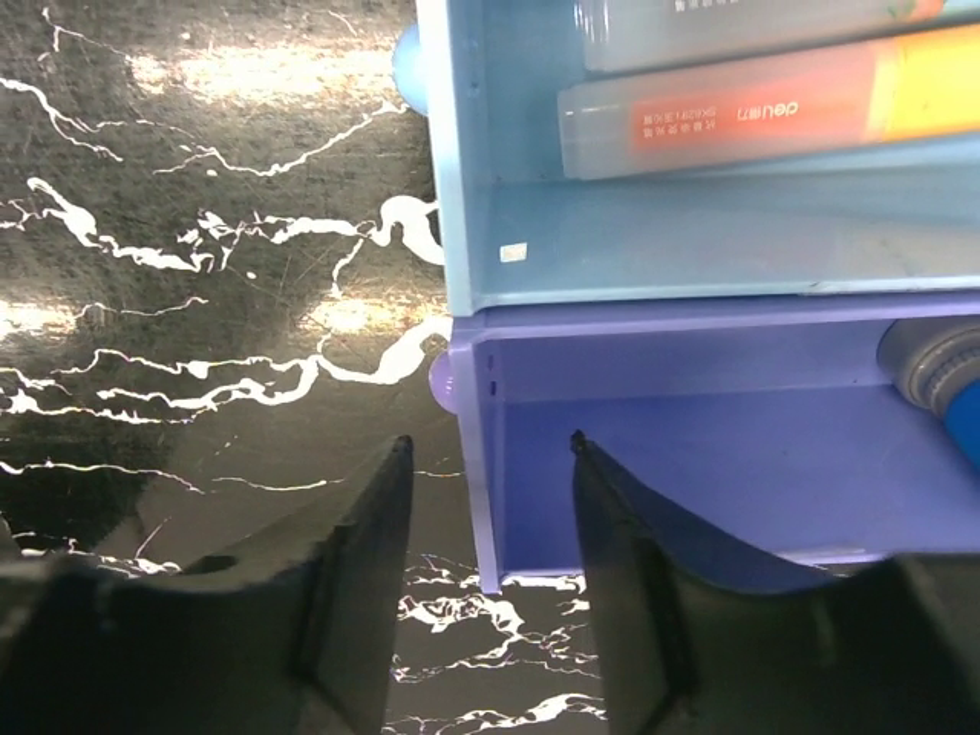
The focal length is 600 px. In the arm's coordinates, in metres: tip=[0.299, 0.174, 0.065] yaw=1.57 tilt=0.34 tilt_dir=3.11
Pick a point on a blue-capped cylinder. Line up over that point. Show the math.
Blue-capped cylinder: pixel (927, 360)
Where the gripper would land: (488, 452)
Offset right in the picture ~ 0.128 m
Offset up in the picture ~ 0.006 m
Picture right, in the arm's axes = (cos(yaw), sin(yaw)) = (cos(1.57), sin(1.57)) = (0.001, 1.000)
Picture up, in the arm's axes = (-sin(yaw), cos(yaw)) = (-1.000, 0.001)
Move = offset right * picture right + offset up * picture up = 0.128 * (0.001, 1.000) + 0.006 * (-1.000, 0.001) = (-0.006, 0.128) m
Goal = tip + move = (0.299, 0.174) + (-0.006, 0.128) = (0.293, 0.302) m
Distance to move = sqrt((-0.006)**2 + 0.128**2) = 0.128 m
Already lined up (within 0.02 m)? 0.128 >= 0.02, so no
